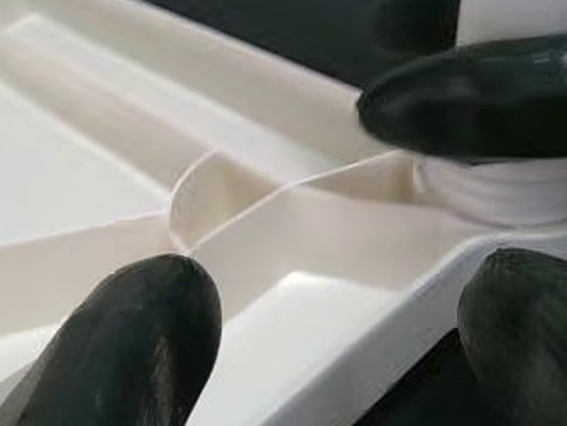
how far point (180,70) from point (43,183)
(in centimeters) 8.4 cm
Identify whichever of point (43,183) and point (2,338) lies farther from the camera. Point (43,183)
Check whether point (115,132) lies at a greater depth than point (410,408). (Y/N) Y
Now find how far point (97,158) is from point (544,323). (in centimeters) 21.8 cm
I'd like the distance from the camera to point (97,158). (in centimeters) 26.6 cm
